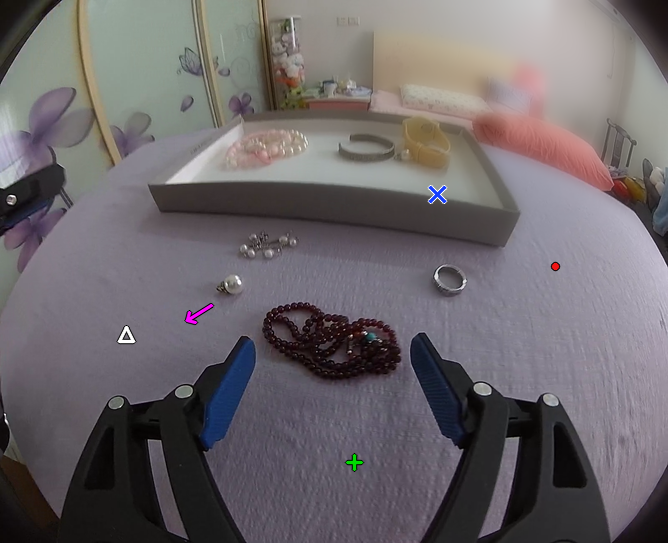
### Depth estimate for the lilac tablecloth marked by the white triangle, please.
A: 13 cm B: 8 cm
A: 13 cm

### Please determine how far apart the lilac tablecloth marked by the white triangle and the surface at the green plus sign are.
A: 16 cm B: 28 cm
A: 16 cm

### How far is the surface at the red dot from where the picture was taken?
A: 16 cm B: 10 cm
A: 16 cm

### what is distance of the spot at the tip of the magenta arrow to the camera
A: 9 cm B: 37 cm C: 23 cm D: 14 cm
D: 14 cm

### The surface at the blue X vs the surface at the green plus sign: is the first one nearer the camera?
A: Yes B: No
B: No

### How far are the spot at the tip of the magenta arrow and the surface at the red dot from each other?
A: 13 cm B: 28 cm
B: 28 cm

